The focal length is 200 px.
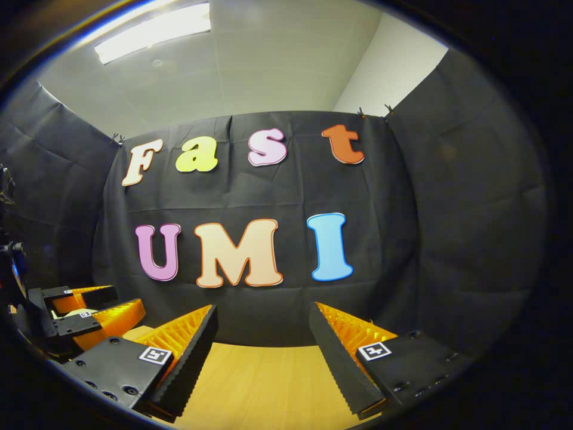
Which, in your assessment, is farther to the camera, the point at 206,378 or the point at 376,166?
the point at 376,166

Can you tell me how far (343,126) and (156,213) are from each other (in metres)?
1.037

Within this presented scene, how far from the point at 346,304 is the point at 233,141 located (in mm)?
963

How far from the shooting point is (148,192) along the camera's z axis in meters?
0.812

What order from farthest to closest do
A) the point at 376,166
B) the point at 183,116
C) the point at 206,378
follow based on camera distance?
the point at 183,116
the point at 376,166
the point at 206,378

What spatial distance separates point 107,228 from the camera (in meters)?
0.776

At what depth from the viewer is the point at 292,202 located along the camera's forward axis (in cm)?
77.4

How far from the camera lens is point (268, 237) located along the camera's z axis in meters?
0.733

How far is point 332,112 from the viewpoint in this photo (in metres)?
0.943

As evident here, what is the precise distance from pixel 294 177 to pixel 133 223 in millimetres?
825

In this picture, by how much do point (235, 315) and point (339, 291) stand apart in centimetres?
42.4

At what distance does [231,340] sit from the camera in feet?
2.155

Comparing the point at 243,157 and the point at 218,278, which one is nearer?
the point at 218,278

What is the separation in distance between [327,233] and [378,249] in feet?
0.735

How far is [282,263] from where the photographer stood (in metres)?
0.712

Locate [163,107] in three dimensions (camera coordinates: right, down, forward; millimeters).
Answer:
(-1414, -1581, 1730)

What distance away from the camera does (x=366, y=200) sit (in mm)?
777

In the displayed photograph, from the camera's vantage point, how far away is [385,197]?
0.768m

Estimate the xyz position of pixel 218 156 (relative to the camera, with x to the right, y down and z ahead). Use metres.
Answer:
(-0.307, -0.320, 0.854)

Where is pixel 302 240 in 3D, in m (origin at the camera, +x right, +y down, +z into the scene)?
(0.064, 0.106, 0.734)

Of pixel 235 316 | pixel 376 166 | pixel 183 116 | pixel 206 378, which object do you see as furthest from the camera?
pixel 183 116

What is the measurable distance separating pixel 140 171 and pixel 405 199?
1352 mm

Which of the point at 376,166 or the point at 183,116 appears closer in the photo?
the point at 376,166
